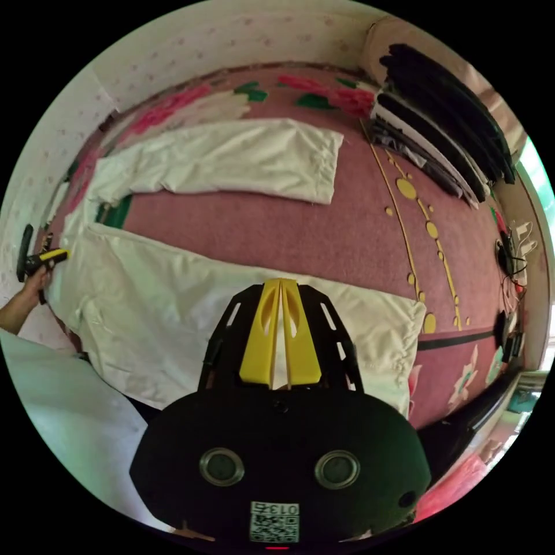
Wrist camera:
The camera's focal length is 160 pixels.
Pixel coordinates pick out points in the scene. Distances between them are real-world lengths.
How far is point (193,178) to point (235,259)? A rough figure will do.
About 23 cm
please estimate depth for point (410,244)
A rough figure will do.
About 27 cm
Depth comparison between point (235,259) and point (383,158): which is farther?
Point (383,158)
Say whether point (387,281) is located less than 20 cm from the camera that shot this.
No
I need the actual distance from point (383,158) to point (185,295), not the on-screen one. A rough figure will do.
About 57 cm
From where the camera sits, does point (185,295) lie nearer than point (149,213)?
Yes
